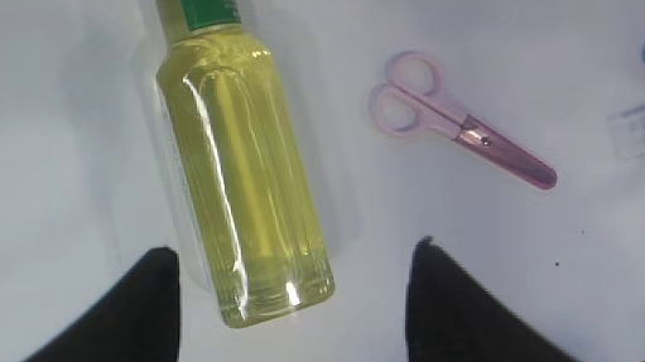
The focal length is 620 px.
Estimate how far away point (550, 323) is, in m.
0.379
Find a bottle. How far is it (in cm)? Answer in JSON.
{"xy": [220, 83], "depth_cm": 30.2}
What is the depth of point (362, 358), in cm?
36.2
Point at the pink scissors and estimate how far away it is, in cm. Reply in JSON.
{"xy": [436, 111], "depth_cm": 37.2}
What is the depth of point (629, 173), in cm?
38.9
